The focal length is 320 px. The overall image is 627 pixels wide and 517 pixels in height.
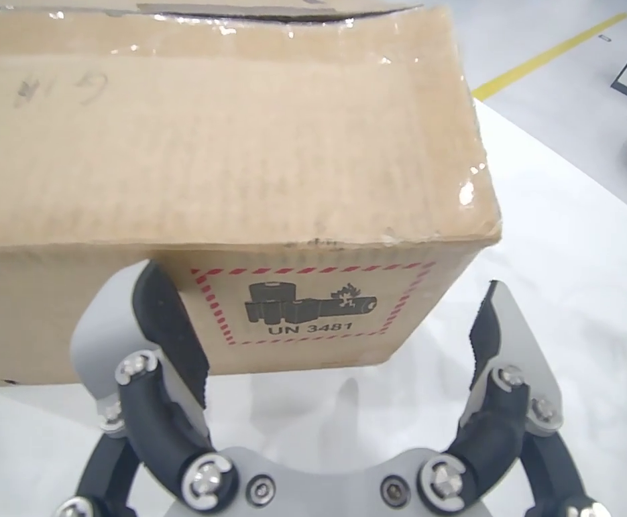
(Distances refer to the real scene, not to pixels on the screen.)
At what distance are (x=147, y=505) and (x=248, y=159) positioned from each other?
0.22 meters

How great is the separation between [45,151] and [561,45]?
336.1 cm

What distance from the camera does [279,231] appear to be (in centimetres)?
11.1

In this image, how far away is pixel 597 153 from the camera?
58.40 inches

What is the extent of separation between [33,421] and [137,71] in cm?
23.7

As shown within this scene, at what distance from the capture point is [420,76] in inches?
5.55

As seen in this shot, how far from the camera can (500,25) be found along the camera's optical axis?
238.0 cm

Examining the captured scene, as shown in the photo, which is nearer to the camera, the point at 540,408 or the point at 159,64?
the point at 540,408

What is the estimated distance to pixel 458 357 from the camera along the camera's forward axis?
0.26 meters

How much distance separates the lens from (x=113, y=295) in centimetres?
9.1

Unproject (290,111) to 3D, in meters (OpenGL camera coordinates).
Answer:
(-0.009, 0.060, -0.132)

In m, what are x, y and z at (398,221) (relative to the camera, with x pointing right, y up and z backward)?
(0.031, 0.013, -0.114)

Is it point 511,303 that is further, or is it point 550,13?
point 550,13

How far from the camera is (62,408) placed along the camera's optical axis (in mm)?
218

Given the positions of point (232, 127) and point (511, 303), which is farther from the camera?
point (232, 127)

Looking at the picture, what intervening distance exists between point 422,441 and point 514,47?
2862 millimetres

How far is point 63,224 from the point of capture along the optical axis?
106 millimetres

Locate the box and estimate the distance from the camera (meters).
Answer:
(193,147), 0.121 meters
